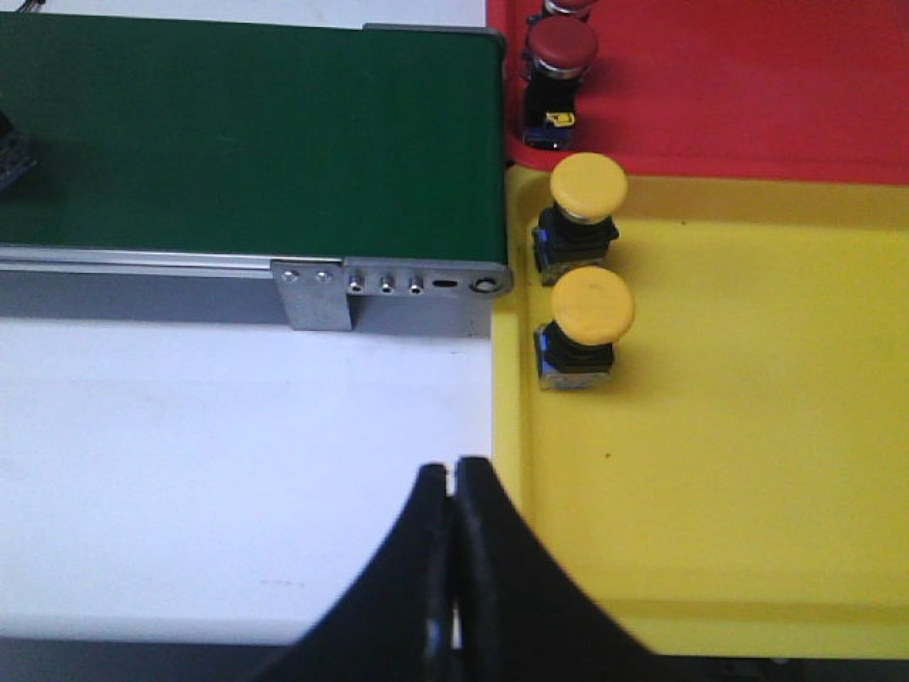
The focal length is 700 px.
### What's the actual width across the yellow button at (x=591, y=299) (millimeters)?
~36 mm

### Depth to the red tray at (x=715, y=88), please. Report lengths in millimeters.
~473 mm

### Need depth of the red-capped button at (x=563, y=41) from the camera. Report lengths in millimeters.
~380 mm

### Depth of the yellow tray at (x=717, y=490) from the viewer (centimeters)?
~34.8 cm

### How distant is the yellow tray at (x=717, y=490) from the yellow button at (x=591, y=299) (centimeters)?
~12.2 cm

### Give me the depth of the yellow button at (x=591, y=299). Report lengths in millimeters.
~310 mm

